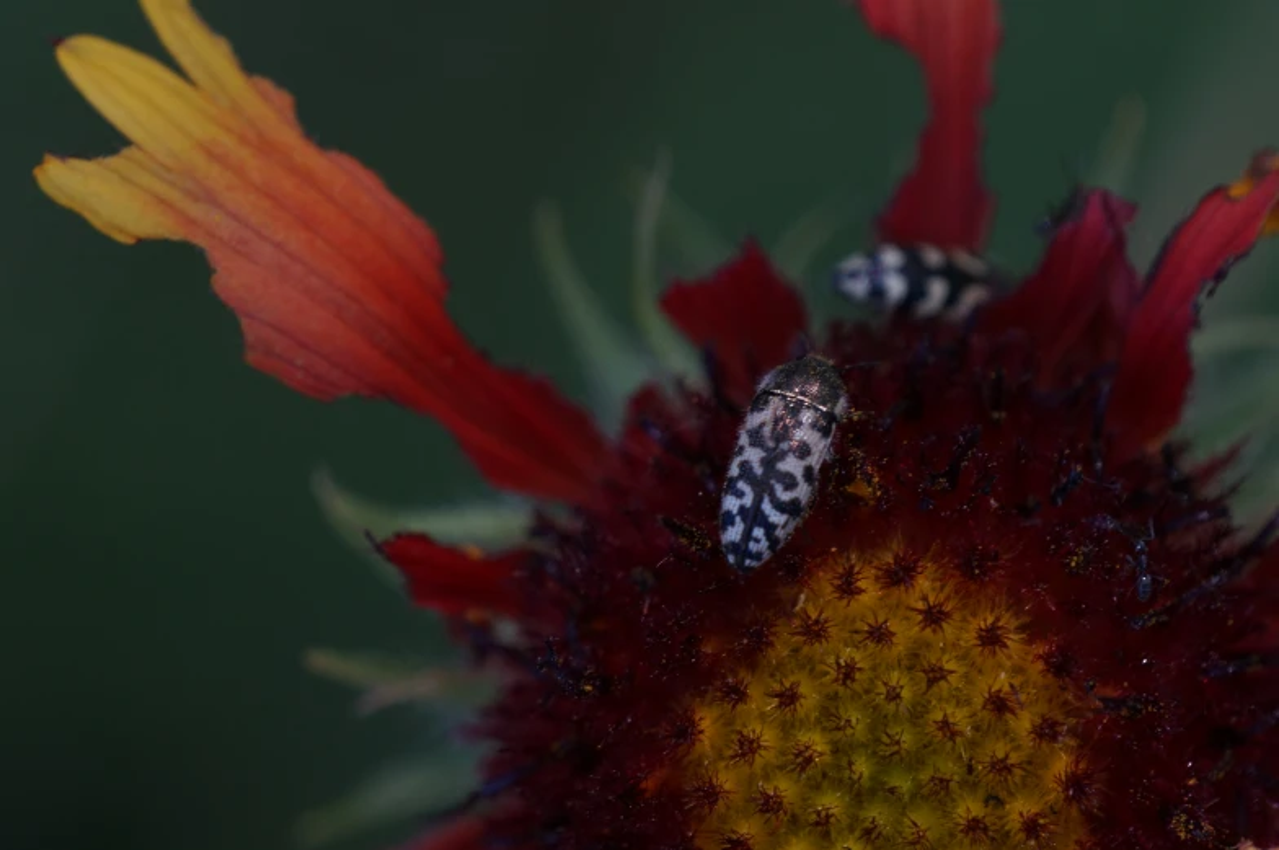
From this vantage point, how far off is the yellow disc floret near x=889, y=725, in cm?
6.5 centimetres
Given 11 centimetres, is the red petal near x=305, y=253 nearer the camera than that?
yes
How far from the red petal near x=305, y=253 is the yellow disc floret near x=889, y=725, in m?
0.023 metres
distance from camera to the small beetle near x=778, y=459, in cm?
6.6 centimetres
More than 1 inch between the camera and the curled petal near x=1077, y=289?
yes
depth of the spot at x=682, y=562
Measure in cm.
6.8 centimetres
